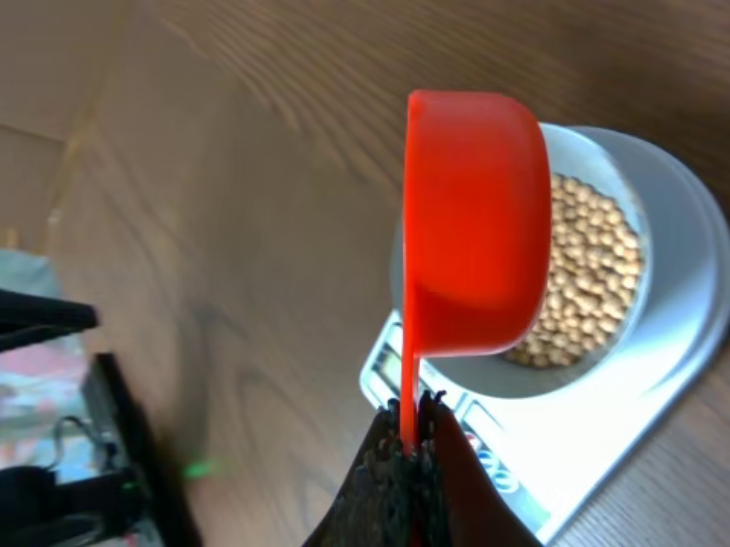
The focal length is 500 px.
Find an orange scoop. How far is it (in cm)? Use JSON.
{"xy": [476, 167], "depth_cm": 9.3}
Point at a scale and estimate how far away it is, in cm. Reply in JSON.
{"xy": [551, 441], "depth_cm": 25.0}
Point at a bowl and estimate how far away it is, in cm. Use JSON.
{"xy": [487, 374], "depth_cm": 22.9}
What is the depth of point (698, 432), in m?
0.231
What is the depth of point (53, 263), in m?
0.808
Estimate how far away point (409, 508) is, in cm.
6.4
